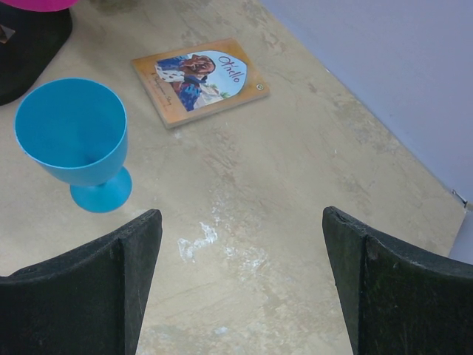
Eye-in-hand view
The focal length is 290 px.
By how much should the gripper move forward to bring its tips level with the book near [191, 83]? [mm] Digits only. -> 337
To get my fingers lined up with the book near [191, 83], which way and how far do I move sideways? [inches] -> left 3.2
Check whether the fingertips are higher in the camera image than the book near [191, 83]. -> no
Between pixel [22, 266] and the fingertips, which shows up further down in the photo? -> pixel [22, 266]
